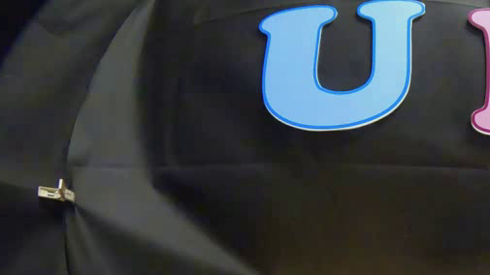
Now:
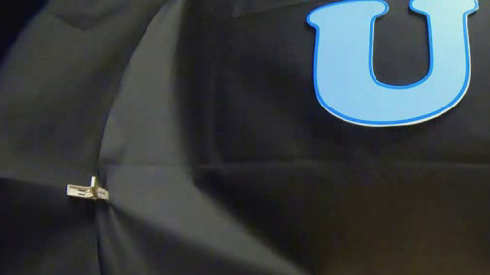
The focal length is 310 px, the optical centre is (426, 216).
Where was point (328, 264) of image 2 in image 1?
[277, 264]
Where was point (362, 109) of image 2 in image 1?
[305, 114]
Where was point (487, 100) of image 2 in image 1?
[428, 103]
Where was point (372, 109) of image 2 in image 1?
[314, 114]
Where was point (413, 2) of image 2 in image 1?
[361, 8]
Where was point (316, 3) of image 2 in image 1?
[270, 10]
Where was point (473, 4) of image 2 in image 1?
[420, 9]
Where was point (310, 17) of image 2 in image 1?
[263, 24]
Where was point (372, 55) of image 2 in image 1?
[317, 61]
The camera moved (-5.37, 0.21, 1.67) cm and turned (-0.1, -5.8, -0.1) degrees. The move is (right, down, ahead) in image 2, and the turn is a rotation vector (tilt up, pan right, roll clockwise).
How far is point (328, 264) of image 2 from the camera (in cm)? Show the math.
In image 1: (277, 264)
Lens distortion: too large to triangulate
Depth ≈ 60.6 cm
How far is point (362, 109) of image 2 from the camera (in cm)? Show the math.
In image 1: (305, 114)
Lens distortion: too large to triangulate
Depth ≈ 51.9 cm
